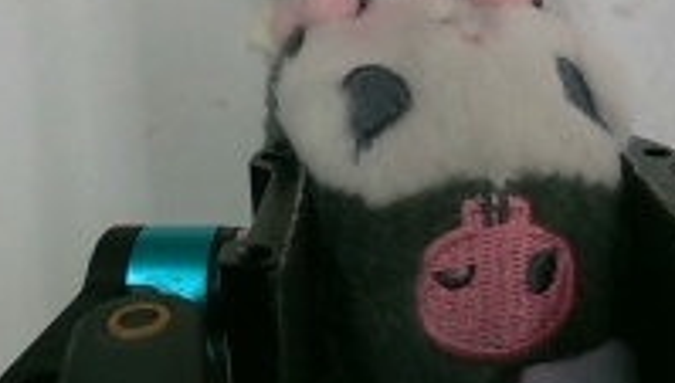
<question>Looking at this photo, is the surface at (239,38) or the surface at (228,340) farther from where the picture was taken?</question>
<answer>The surface at (239,38)</answer>
<question>Is the distance from the camera to the surface at (171,45) smaller than the distance from the camera to the surface at (357,72)?</question>
<answer>No</answer>
<question>From this vantage point, how far off is the plush toy @ (435,181)? (in inches) Round it.</question>
<answer>About 3 inches</answer>
<question>Work out how far the surface at (147,55) is from the camera's viewpoint. (in inches) Round it.</question>
<answer>About 6 inches</answer>
<question>I want to know how far the surface at (476,93) is from the camera. (in inches) Round it.</question>
<answer>About 3 inches</answer>
<question>Calculate the distance from the surface at (147,55) to the plush toy @ (435,181). (in inches) Round it.</question>
<answer>About 4 inches</answer>
<question>how about the surface at (96,340), is it farther than 3 inches from the camera</question>
<answer>No</answer>
